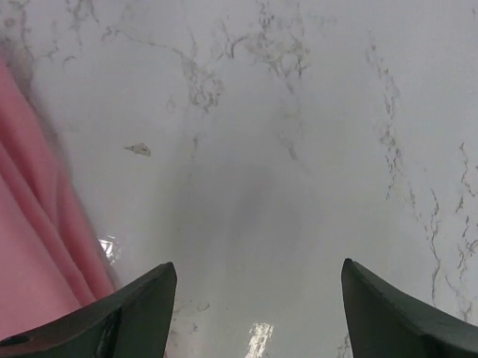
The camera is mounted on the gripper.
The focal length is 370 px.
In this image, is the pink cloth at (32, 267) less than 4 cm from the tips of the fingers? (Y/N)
N
